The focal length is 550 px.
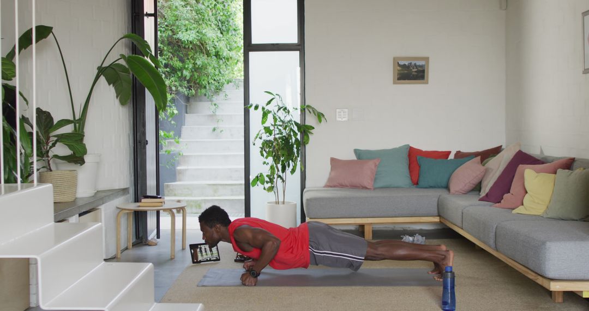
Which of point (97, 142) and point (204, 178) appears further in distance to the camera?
point (204, 178)

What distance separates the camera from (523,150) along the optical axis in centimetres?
573

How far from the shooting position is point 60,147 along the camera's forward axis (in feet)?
15.2

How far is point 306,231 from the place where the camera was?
396 centimetres

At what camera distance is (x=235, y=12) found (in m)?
9.80

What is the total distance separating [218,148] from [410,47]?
3.65m

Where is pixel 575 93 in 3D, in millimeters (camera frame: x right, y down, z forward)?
(2380, -525, 4664)

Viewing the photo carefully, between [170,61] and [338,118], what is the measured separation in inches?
165

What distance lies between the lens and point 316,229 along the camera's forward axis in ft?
13.0

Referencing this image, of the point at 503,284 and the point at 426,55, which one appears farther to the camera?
the point at 426,55

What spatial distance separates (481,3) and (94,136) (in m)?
4.39

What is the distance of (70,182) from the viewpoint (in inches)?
170

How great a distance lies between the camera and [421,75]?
6219mm

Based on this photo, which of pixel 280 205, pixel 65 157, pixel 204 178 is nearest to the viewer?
pixel 65 157

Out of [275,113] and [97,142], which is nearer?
[97,142]

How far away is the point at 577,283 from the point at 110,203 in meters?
3.77

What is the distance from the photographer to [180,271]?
4395 mm

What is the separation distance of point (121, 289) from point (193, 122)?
23.7 feet

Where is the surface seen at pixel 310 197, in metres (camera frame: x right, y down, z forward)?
(0.16, 0.41, 5.39)

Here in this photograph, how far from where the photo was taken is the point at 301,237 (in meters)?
3.94

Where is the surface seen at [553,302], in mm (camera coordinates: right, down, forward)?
(1620, 918, 3436)

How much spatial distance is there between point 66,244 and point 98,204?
8.96ft

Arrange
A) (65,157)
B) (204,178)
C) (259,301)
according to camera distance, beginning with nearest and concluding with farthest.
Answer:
(259,301) → (65,157) → (204,178)
